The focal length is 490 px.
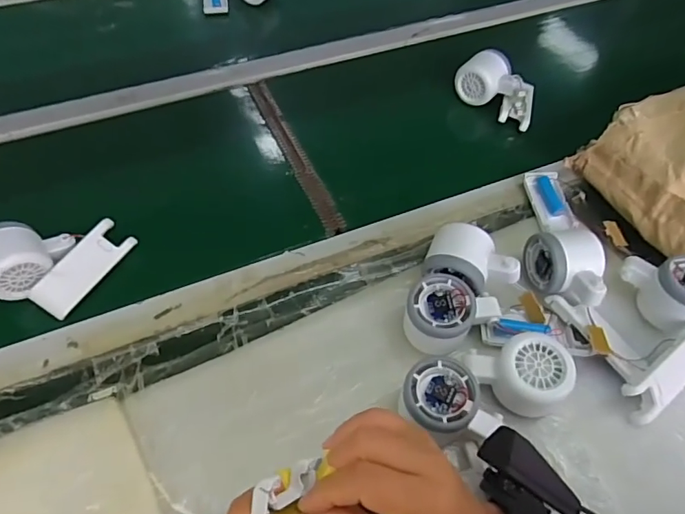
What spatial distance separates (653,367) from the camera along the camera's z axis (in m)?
0.408

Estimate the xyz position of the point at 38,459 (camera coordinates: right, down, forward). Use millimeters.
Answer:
(-234, 155, 375)

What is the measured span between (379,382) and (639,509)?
0.720 feet

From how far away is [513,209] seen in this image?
0.542 metres

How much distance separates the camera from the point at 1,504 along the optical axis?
13.93 inches

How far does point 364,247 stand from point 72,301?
29.0 centimetres

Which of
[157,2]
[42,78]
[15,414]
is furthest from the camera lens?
[157,2]

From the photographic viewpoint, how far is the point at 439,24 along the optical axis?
75.9cm

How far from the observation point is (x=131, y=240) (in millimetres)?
500

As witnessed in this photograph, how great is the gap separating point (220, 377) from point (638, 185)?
1.510 feet

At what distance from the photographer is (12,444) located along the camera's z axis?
382 millimetres

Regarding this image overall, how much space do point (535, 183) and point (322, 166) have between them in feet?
1.300

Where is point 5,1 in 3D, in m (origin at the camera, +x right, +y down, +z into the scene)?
(-0.553, -0.420, 0.792)

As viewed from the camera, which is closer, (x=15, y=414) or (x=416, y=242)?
(x=15, y=414)

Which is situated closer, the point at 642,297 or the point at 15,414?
the point at 15,414

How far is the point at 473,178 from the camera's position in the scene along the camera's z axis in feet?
2.291

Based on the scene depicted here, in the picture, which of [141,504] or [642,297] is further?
[642,297]

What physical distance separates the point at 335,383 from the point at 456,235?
17.5 cm

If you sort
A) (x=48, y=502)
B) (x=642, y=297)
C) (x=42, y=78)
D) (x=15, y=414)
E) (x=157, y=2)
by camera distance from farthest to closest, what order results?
(x=157, y=2) → (x=42, y=78) → (x=642, y=297) → (x=15, y=414) → (x=48, y=502)

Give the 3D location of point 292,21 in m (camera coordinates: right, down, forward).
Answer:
(-0.086, -0.408, 0.841)

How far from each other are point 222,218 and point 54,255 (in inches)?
8.39

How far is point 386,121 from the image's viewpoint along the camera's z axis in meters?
0.779

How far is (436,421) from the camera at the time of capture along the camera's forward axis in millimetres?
366
